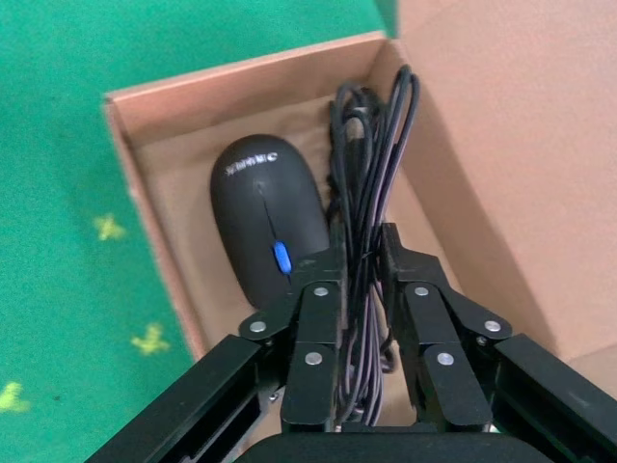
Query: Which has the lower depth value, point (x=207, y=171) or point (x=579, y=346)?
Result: Point (x=579, y=346)
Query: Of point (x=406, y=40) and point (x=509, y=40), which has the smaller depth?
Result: Point (x=509, y=40)
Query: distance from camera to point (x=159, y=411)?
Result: Approx. 0.078 meters
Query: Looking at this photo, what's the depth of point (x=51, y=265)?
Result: Approx. 0.246 meters
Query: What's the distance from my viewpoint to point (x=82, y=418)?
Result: Approx. 0.227 meters
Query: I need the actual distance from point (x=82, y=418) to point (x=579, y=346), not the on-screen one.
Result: Approx. 0.271 meters
